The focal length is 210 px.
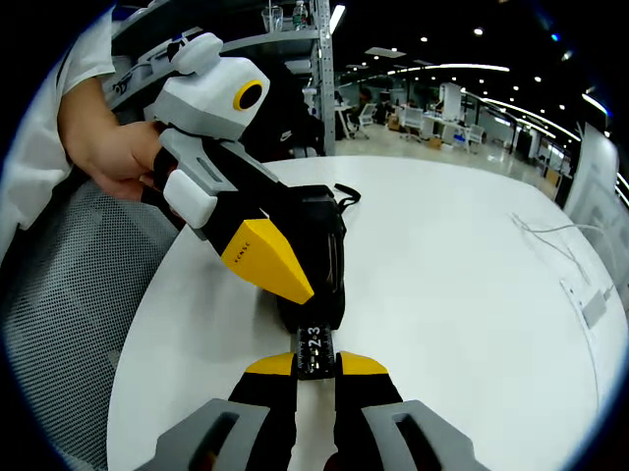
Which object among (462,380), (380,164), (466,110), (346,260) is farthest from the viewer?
(466,110)

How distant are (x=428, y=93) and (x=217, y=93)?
235.47 inches

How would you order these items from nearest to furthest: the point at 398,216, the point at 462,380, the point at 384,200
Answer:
the point at 462,380 → the point at 398,216 → the point at 384,200

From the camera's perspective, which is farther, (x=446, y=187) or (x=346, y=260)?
(x=446, y=187)

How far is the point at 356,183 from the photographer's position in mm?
357

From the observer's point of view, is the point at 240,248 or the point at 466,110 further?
the point at 466,110

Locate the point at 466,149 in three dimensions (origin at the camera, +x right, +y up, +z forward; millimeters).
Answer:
(2980, 1986, 3024)

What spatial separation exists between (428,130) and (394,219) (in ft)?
13.379

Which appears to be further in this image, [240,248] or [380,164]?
[380,164]

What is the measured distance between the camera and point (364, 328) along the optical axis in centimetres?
15.2

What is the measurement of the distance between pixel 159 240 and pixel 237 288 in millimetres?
181

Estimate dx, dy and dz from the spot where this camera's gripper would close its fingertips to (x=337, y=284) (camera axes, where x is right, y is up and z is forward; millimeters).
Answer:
(9, 40, 2)

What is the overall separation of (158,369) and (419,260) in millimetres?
276

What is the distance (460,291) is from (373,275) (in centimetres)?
9.0

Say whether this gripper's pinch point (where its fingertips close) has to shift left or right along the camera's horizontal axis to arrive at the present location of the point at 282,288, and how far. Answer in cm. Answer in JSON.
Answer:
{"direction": "left", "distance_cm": 2.1}

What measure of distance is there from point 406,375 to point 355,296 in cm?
8.1

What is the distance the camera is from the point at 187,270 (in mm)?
212

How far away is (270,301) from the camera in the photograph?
0.181 metres

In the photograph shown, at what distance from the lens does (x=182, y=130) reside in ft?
0.286

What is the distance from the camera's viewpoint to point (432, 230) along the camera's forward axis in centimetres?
24.1

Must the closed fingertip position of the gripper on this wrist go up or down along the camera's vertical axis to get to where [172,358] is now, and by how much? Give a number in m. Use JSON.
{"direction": "down", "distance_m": 0.033}

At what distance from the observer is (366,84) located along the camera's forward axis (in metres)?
3.913

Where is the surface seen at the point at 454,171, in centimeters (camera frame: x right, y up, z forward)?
(35.2, 19.9, 42.4)

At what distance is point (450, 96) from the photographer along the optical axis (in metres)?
3.004

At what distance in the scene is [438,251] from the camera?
0.210 metres

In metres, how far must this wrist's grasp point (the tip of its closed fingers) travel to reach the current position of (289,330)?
0.033

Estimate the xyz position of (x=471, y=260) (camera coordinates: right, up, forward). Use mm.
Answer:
(177, -14, 192)
